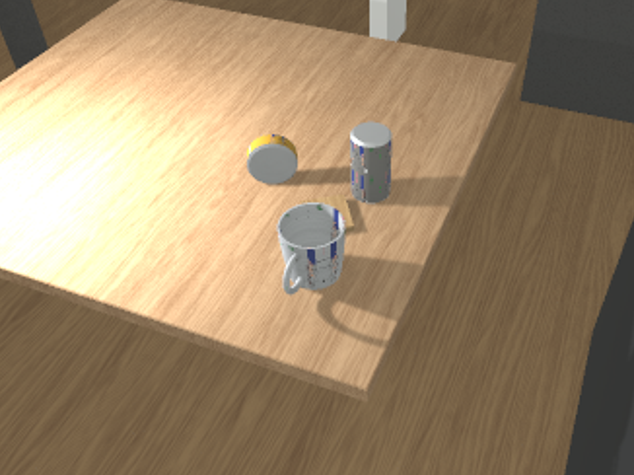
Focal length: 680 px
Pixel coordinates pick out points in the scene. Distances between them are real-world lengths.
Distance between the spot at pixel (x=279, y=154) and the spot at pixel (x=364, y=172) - 6 inches
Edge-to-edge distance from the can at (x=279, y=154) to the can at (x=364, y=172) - 4 inches
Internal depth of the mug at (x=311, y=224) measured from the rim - 3 inches
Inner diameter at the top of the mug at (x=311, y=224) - 4 inches
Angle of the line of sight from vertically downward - 46°
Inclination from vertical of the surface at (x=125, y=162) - 90°
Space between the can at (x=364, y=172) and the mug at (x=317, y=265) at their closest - 5 inches
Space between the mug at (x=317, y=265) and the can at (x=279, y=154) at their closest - 6 inches
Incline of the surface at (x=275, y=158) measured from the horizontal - 89°
